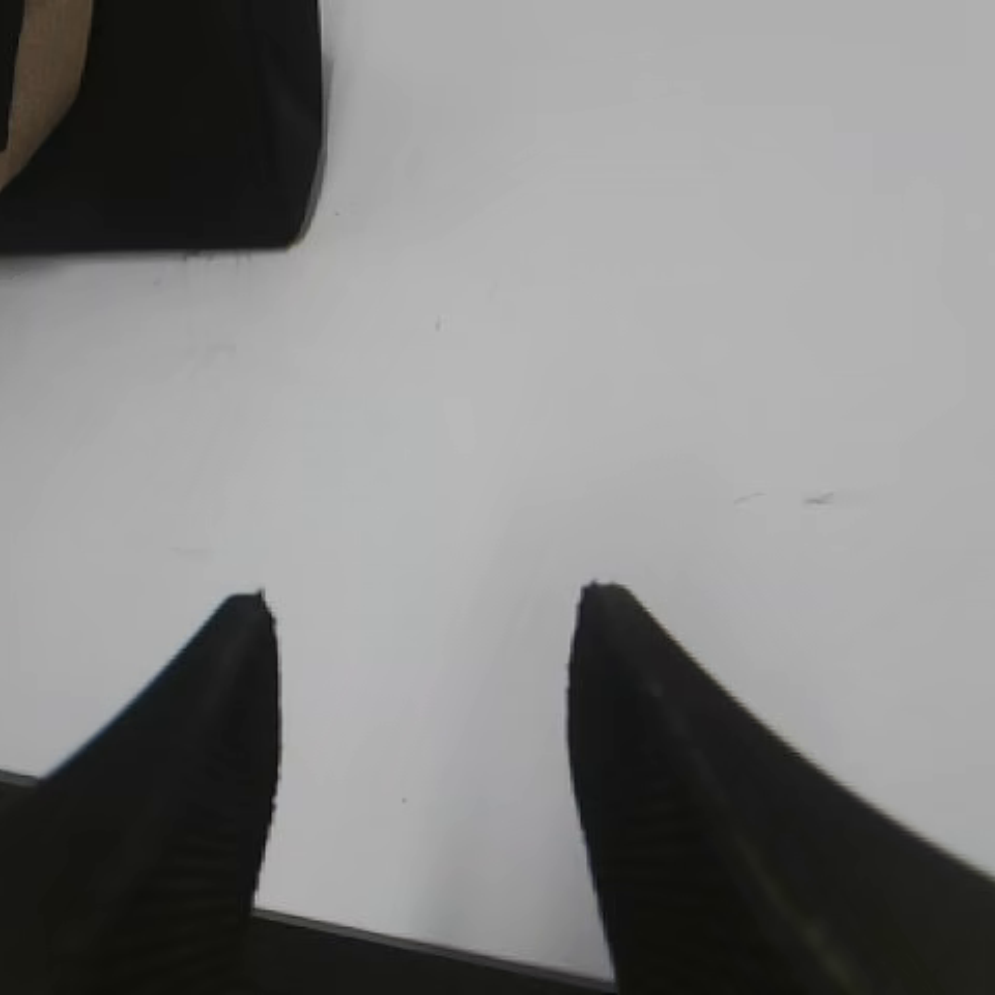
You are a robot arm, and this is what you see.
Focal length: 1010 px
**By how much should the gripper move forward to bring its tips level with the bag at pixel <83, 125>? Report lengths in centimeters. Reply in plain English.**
The forward offset of the bag at pixel <83, 125> from the gripper's fingertips along the tool axis is 33 centimeters.

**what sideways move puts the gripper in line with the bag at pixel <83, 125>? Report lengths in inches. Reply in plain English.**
In the left-right direction, the bag at pixel <83, 125> is displaced from the claw by 5 inches to the left.

